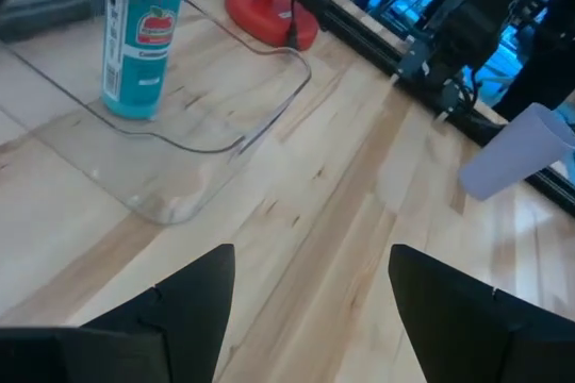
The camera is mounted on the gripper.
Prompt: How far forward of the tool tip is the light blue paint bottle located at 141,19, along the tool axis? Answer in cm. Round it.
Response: 17 centimeters

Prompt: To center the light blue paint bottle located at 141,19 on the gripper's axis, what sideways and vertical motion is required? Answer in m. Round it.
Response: 0.12 meters to the left / 0.09 meters up

